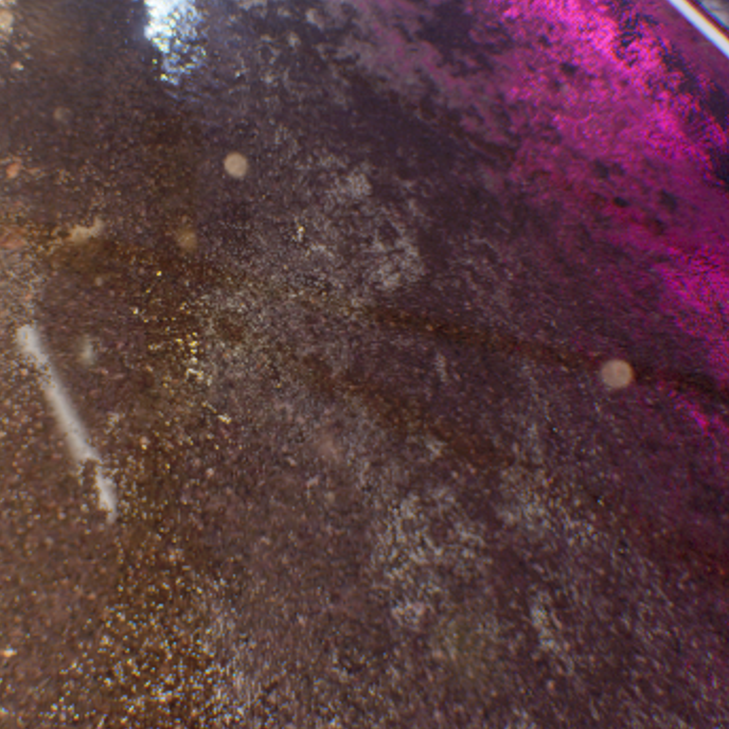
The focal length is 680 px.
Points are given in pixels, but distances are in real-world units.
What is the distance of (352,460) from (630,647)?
93 centimetres

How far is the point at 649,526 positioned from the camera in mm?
2416

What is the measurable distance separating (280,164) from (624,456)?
1821 millimetres

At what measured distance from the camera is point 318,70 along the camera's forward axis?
358 cm

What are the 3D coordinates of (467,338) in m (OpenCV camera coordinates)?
(0.37, -0.11, 2.70)

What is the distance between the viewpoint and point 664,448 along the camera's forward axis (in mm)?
2638

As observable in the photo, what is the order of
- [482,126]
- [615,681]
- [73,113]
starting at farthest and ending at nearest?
1. [482,126]
2. [73,113]
3. [615,681]

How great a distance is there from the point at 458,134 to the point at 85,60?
1.92 meters

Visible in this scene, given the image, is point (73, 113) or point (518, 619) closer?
point (518, 619)

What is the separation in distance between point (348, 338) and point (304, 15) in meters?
2.42

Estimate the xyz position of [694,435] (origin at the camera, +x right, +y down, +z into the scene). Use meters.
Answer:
(1.15, 0.24, 2.72)

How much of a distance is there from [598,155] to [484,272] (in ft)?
4.17

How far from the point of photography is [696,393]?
112 inches

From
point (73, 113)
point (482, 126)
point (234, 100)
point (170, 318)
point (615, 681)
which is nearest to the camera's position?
point (615, 681)

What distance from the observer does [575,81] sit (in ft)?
13.7

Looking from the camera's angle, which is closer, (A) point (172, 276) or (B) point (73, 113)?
(A) point (172, 276)

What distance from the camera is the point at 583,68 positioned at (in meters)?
4.31

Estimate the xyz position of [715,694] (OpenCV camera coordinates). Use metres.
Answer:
(0.94, 0.91, 2.14)

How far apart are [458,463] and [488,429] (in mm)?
195

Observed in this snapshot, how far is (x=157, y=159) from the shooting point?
283 cm

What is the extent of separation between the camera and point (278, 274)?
8.60ft

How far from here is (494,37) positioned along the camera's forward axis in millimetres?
4305

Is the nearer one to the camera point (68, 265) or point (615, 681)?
point (615, 681)
